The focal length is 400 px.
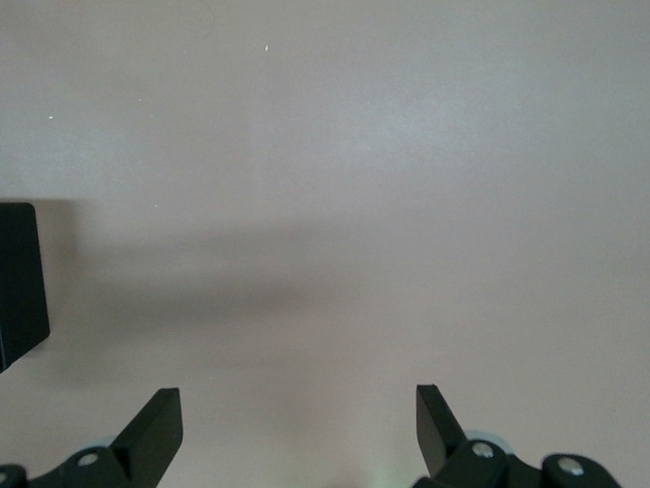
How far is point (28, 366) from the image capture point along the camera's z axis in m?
0.674

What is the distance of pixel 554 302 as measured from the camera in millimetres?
612

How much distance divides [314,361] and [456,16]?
54.9cm

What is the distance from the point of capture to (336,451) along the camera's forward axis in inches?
26.77

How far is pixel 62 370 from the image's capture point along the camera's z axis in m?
0.673

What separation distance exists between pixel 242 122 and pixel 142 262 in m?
0.270

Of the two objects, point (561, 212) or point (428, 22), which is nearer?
point (428, 22)

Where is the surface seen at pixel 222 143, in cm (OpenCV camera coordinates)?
(-15.1, -14.9, 59.0)

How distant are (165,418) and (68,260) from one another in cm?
61.3

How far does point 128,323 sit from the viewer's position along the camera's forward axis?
652 mm

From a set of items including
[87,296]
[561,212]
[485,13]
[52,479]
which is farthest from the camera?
[87,296]

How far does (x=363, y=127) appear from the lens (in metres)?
0.577

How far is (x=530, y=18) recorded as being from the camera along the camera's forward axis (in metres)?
0.539

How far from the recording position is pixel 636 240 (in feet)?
1.927

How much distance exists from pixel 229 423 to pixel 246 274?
267 mm

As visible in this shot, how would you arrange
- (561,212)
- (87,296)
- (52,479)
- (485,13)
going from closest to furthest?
(52,479) < (485,13) < (561,212) < (87,296)

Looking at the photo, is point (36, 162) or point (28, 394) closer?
point (36, 162)

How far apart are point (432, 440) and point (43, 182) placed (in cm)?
69.2

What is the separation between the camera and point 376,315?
63.0 cm

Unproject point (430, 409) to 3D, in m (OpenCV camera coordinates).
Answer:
(0.035, 0.054, 0.130)

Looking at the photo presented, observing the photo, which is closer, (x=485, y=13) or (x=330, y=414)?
(x=485, y=13)

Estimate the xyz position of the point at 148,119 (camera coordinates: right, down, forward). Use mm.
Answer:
(-260, -184, 589)

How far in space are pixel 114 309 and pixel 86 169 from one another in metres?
0.226
